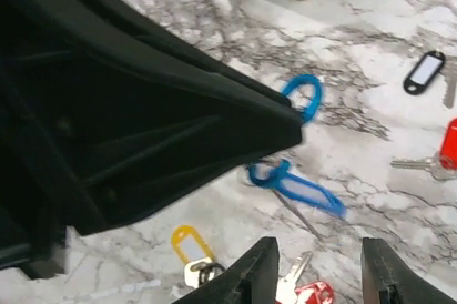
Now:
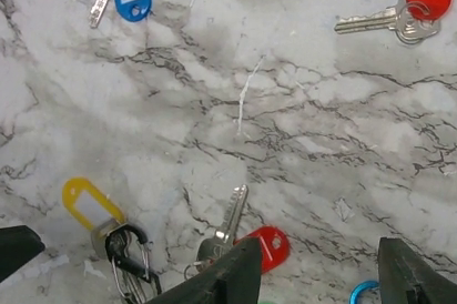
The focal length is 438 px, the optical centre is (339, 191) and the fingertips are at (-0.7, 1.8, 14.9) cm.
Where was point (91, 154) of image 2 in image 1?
[202, 212]
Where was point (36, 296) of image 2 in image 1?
out of view
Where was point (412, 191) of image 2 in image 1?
[427, 273]
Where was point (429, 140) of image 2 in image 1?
[443, 242]
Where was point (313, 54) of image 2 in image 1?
[373, 176]
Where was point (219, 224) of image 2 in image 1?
[285, 275]
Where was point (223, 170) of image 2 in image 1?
[297, 238]
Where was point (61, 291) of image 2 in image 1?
out of view
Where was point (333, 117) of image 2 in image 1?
[381, 217]
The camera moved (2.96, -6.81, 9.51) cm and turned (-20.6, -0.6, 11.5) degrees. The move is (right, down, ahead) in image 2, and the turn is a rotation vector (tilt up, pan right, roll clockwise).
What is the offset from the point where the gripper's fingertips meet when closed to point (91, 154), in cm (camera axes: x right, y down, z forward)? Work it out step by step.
Match in image 1: (202, 212)
Lens distortion: small
Without the rotation = (202, 212) rotated by (20.6, 0.6, -11.5) degrees = (193, 80)
Shift in x = 193 − 91 = 102 px
Pixels from centre = 193 − 339 = -146 px
Depth = (focal length × move right − pixels from centre × move ahead) / shift = (438 × 2.96 − (-146) × 9.51) / 102 = (1296.48 − (-1388.46)) / 102 = 2684.94 / 102 = 26.3 cm
Right of the camera ≈ -15.0 cm
Down from the camera ≈ -2.3 cm
Offset = (right, down, depth) − fingertips = (-15.0, -2.3, 26.3) − (-0.7, 1.8, 14.9) = (-14.3, -4.1, 11.4) cm
Would closing now pinch that exact spot? no
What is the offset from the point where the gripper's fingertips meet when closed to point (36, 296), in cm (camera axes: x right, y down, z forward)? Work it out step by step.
Match in image 1: out of view, so can't triangulate
Depth by eye ≈ 26.7 cm
Right of the camera ≈ -18.8 cm
Down from the camera ≈ 6.5 cm
Offset = (right, down, depth) − fingertips = (-18.8, 6.5, 26.7) − (-0.7, 1.8, 14.9) = (-18.1, 4.7, 11.8) cm
Would closing now pinch that exact spot? no
